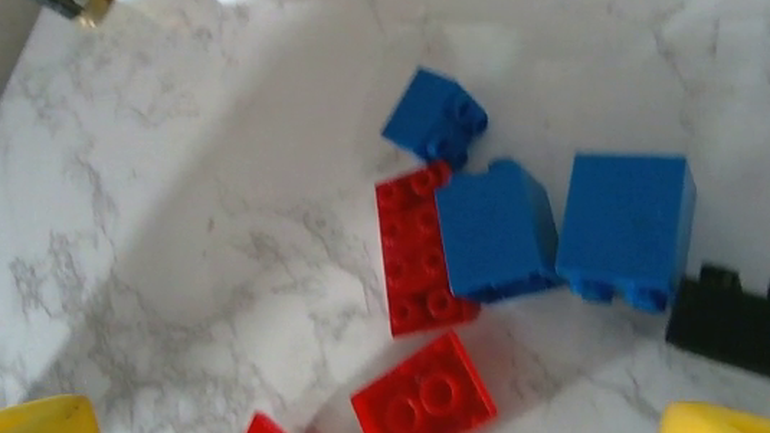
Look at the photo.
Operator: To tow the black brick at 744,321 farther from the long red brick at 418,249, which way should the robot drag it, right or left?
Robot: right
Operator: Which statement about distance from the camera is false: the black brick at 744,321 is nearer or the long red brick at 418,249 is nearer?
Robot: the long red brick is nearer
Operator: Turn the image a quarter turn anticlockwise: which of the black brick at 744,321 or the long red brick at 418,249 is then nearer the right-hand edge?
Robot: the black brick
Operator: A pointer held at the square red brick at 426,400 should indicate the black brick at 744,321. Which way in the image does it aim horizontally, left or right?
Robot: right
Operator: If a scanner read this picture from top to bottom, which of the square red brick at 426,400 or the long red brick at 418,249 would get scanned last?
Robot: the square red brick
